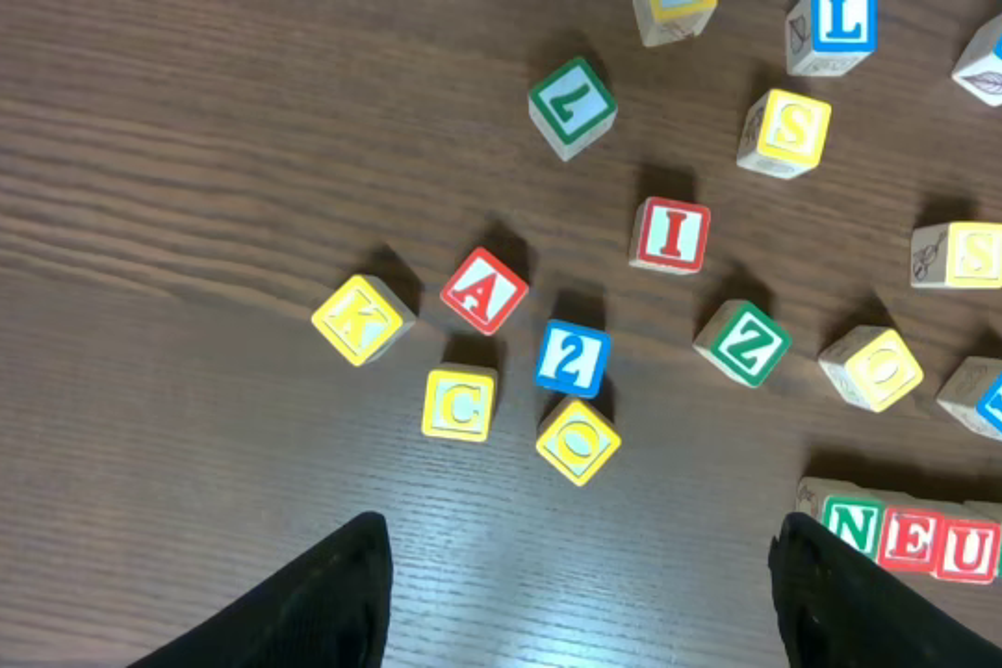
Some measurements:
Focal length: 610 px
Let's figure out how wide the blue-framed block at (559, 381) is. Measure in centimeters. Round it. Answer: That'd be about 3 cm.
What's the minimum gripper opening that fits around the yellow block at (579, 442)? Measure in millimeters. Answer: Looks like 32 mm.
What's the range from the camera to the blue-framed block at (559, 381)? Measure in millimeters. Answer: I'd say 273 mm.
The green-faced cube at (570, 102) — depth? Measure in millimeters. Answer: Depth: 267 mm.
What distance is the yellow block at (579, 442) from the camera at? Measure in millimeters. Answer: It's about 276 mm away.
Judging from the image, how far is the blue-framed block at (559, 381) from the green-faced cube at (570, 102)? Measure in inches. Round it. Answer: approx 5 in
